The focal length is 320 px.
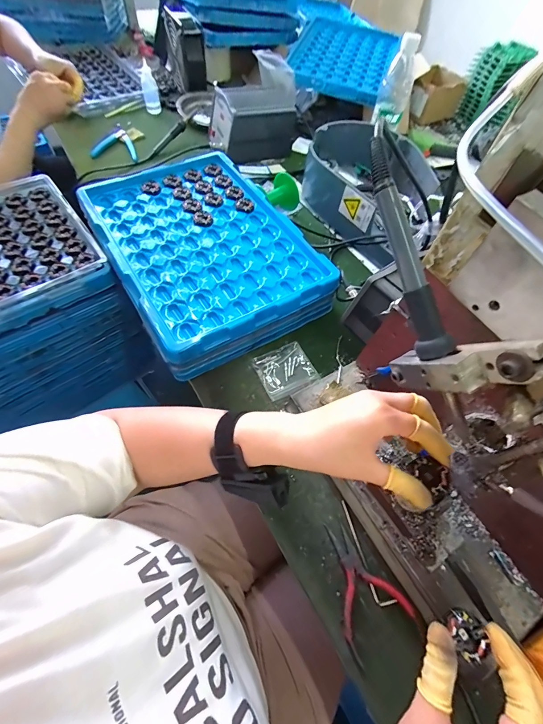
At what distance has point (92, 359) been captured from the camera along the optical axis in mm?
601

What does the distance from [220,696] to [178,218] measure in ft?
1.89

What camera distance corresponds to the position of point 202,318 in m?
0.42

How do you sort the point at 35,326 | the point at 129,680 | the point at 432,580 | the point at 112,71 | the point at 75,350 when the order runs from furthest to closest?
1. the point at 112,71
2. the point at 75,350
3. the point at 35,326
4. the point at 432,580
5. the point at 129,680

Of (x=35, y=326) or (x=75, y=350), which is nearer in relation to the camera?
(x=35, y=326)

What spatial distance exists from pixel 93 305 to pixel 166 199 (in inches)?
8.58

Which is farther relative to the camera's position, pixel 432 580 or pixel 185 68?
pixel 185 68

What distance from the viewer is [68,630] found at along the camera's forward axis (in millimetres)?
181

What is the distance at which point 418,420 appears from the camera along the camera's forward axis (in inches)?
10.08

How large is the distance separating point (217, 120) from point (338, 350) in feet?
2.00

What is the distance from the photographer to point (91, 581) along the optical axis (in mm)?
212

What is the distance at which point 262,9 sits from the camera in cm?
79.0

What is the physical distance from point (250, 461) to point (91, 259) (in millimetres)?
406

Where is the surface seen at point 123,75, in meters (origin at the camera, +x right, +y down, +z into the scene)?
(-0.405, -0.786, 0.870)

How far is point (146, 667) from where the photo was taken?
0.683 ft

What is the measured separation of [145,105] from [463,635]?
3.624 ft

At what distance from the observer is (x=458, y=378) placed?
18.3 centimetres

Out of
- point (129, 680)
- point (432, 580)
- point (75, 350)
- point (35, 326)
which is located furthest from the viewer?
point (75, 350)

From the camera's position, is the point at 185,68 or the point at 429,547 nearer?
the point at 429,547

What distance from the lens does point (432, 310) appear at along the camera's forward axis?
0.20 meters

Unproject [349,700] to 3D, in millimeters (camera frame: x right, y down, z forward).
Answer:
(102, 441, 414)

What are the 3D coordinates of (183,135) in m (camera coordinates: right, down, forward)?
(-0.207, -0.528, 0.742)

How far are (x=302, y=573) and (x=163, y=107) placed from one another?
3.389ft
